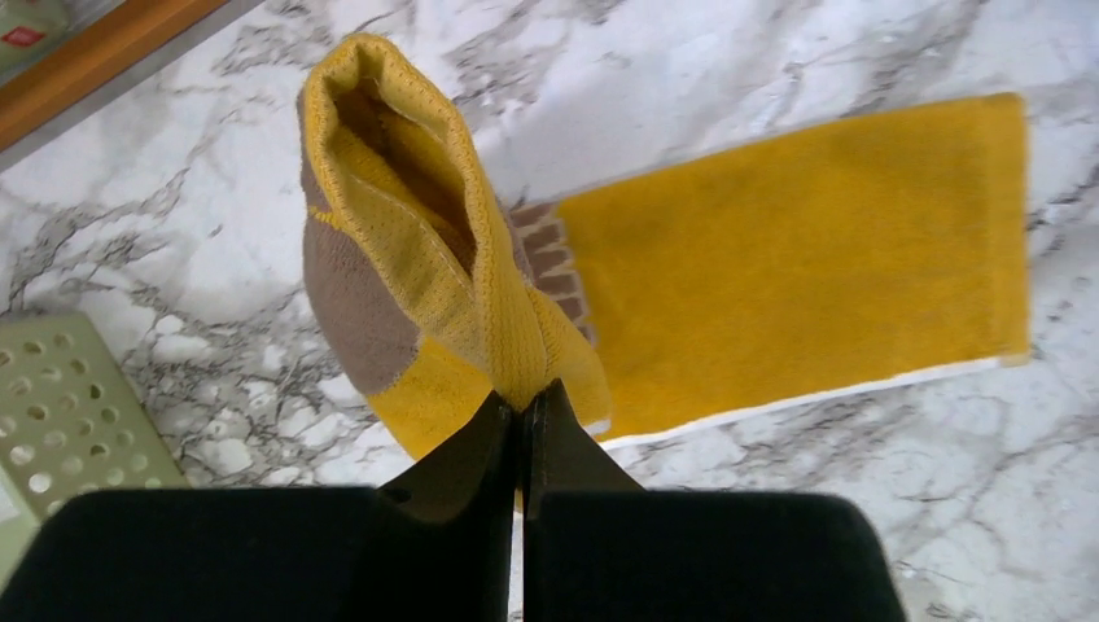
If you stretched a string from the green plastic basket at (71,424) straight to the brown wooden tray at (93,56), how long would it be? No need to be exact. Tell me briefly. Best guess: 18cm.
